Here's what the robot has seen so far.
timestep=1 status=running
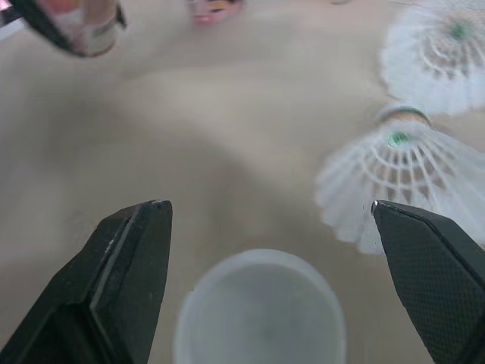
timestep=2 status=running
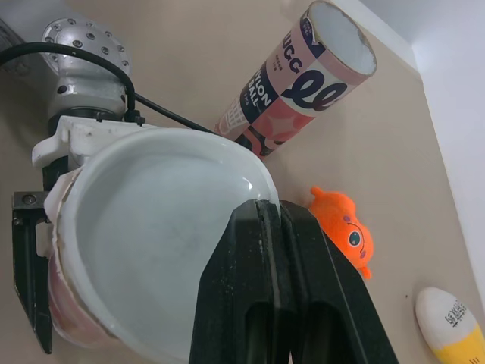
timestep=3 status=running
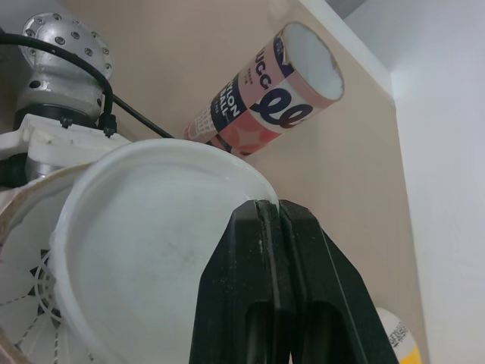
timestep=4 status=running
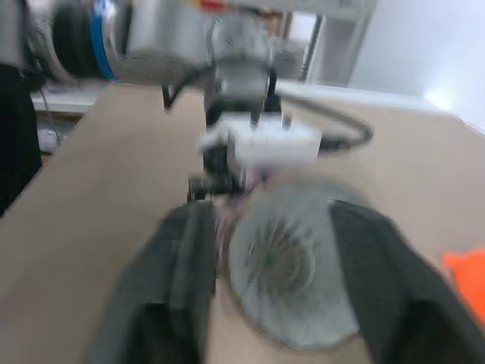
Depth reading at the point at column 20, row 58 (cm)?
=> ~24.0cm
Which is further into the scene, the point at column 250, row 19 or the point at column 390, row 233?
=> the point at column 250, row 19
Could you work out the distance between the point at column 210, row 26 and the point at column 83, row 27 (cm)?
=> ~9.6cm
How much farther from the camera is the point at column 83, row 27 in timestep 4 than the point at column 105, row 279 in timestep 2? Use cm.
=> 14.1cm
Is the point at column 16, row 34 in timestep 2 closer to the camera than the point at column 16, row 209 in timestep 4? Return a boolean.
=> true
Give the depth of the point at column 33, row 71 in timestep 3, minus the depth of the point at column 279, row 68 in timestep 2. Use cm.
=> -5.2cm
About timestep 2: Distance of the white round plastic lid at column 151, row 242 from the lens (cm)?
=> ~9.5cm
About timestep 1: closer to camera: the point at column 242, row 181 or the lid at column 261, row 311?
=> the lid at column 261, row 311
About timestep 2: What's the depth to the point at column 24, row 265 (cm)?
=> ~15.7cm
